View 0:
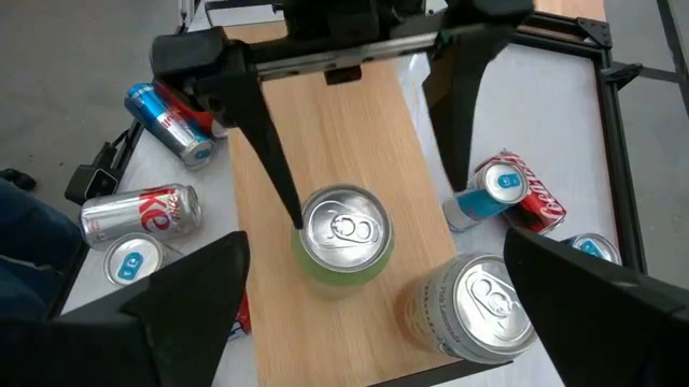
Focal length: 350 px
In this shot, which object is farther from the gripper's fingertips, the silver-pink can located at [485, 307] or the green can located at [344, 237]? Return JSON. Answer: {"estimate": "silver-pink can"}
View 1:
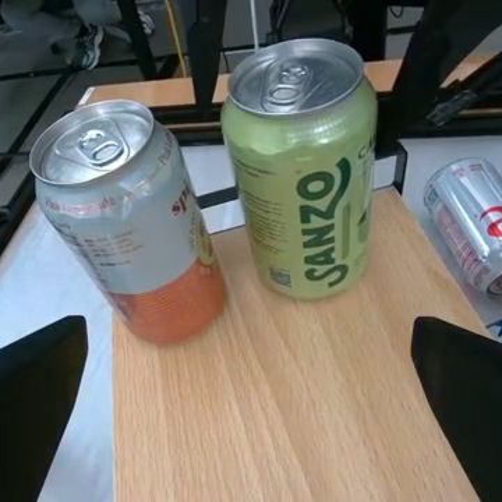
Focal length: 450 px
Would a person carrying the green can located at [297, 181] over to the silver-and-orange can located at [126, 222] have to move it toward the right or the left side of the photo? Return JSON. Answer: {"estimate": "left"}
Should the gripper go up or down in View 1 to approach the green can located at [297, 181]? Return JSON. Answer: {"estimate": "up"}
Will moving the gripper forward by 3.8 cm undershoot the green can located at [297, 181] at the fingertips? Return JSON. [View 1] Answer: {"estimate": true}
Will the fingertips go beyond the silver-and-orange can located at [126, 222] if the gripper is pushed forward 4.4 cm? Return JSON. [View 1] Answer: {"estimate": false}
